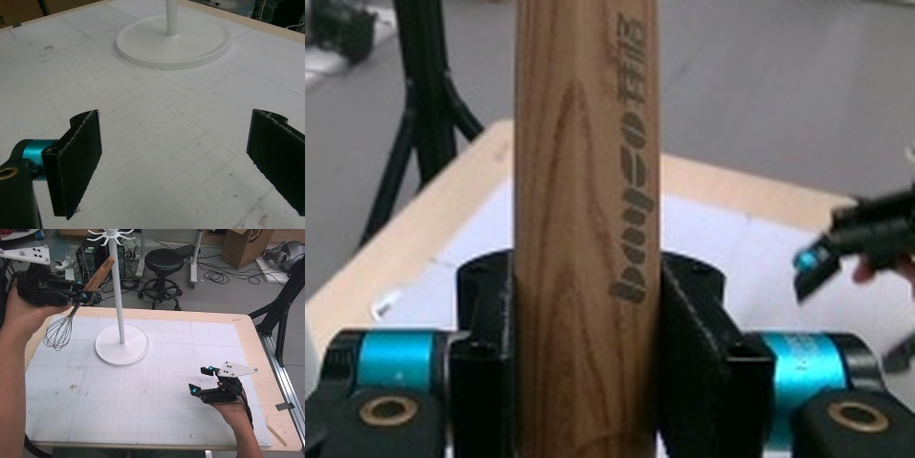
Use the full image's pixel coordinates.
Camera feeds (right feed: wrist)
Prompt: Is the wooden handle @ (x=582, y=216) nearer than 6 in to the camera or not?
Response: Yes.

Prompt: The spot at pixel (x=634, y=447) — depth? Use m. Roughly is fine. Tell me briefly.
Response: Measured from the camera, the spot at pixel (x=634, y=447) is 0.09 m away.

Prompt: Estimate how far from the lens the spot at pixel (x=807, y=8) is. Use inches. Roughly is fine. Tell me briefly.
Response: The spot at pixel (x=807, y=8) has a depth from the camera of 118 in.

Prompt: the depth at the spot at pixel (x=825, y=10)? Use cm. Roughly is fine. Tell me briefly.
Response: The camera sees the spot at pixel (x=825, y=10) at a depth of 296 cm.

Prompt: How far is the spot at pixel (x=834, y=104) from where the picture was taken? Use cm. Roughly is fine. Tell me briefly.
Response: The spot at pixel (x=834, y=104) has a depth from the camera of 230 cm.

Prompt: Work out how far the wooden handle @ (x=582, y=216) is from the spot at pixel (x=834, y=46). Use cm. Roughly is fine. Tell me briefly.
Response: The estimated distance from the spot at pixel (x=834, y=46) to the wooden handle @ (x=582, y=216) is 281 cm.

